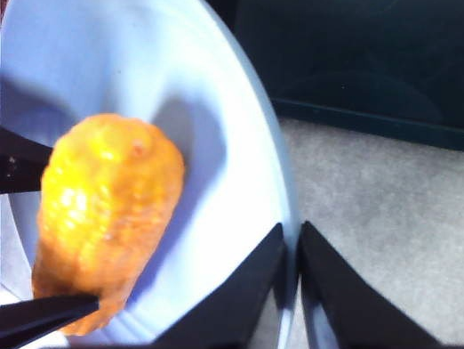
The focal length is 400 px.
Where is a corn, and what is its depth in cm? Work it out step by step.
Pixel: (103, 210)
Opposite edges: (41, 200), (155, 250)
Apparent span = √((155 − 41)² + (250 − 200)²) = 124 px
Real span ≈ 4.7 cm
Distance from the camera = focal length × real span ÷ apparent span = 400 × 4.7 ÷ 124 = 15.2 cm
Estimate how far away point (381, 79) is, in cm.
21.7
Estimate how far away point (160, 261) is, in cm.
17.4
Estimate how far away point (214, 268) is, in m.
0.15
